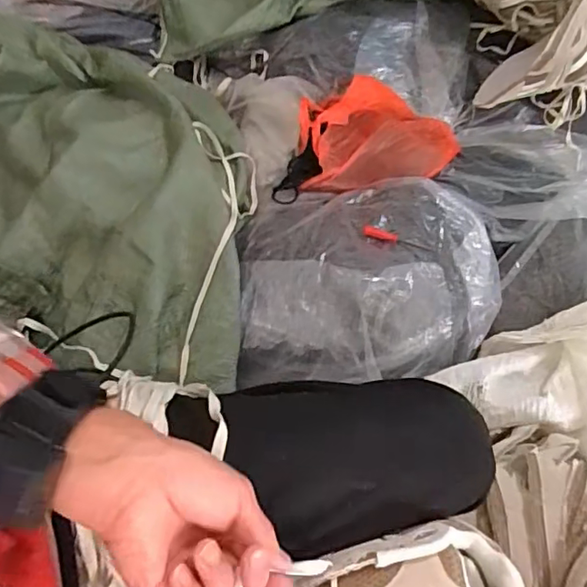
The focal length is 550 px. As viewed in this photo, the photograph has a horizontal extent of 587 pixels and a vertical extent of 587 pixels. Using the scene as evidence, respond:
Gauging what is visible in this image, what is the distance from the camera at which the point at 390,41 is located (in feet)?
3.225

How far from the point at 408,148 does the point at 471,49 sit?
10.05 inches

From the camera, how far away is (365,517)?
375 millimetres

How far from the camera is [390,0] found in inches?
42.57

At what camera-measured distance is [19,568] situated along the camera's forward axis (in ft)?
1.024

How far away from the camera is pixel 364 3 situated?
3.506 ft

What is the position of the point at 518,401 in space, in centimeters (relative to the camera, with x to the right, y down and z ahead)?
(29.2, 13.9, 69.6)

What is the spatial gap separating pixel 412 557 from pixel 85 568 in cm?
20.5

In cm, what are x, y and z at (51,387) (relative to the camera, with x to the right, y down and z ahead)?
(-12.1, 4.7, 29.0)

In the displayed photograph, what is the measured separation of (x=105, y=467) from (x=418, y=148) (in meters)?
0.753

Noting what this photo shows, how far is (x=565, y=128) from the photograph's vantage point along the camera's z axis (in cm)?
89.4

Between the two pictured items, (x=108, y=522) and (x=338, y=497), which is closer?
(x=108, y=522)

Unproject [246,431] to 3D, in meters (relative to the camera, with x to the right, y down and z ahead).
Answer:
(-0.033, 0.101, 0.415)

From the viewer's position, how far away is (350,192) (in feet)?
2.771

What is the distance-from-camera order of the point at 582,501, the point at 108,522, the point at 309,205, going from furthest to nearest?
the point at 309,205, the point at 582,501, the point at 108,522

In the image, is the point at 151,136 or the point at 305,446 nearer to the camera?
the point at 305,446

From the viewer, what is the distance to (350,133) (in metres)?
0.895

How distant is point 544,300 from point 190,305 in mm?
502

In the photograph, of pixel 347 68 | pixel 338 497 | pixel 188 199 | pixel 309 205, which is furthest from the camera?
pixel 347 68

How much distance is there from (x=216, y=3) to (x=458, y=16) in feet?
1.638

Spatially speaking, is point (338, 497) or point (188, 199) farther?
point (188, 199)

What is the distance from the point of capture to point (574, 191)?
82.5cm

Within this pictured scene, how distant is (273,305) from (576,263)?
1.540ft
